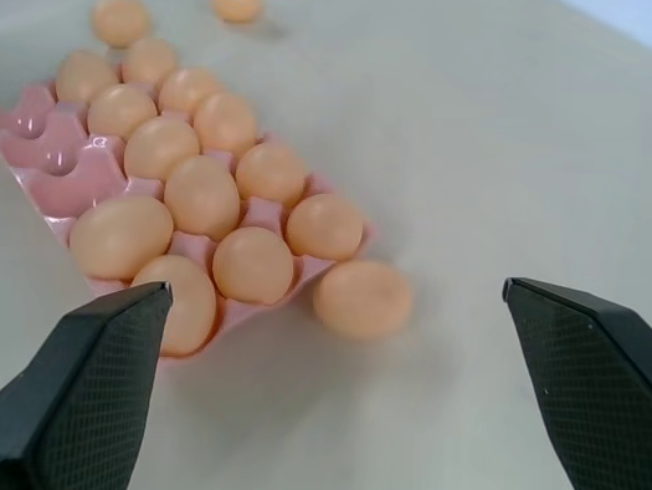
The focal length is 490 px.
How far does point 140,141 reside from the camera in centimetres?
27.6

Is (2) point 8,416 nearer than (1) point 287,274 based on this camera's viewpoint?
Yes

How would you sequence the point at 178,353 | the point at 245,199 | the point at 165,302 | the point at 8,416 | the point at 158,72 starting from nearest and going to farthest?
1. the point at 8,416
2. the point at 165,302
3. the point at 178,353
4. the point at 245,199
5. the point at 158,72

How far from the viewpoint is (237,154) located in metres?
0.302

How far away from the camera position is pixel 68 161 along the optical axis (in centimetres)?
28.7

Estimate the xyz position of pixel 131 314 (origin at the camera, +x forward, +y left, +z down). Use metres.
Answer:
(0.080, 0.032, 0.011)

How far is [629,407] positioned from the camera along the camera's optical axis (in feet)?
0.215

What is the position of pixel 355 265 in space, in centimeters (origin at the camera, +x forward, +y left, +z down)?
(25.1, -1.5, 1.0)

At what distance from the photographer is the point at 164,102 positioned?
32.0 centimetres

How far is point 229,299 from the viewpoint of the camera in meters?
0.234

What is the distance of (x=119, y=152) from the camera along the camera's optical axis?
288 mm

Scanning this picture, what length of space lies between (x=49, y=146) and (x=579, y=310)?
0.969ft

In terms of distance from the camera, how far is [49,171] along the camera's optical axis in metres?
0.279

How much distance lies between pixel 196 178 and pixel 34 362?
0.202m

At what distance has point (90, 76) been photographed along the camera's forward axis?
0.318 meters

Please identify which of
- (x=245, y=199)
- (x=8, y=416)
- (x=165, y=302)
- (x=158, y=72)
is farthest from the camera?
(x=158, y=72)

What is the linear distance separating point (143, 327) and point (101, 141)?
23.7cm

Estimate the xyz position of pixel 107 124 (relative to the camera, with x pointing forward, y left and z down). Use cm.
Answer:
(29.3, 13.2, -7.2)

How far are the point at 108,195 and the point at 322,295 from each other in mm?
127

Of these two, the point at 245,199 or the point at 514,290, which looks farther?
the point at 245,199

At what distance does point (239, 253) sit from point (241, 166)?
0.219ft

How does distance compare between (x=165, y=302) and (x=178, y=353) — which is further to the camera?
(x=178, y=353)

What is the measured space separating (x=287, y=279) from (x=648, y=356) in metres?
0.184
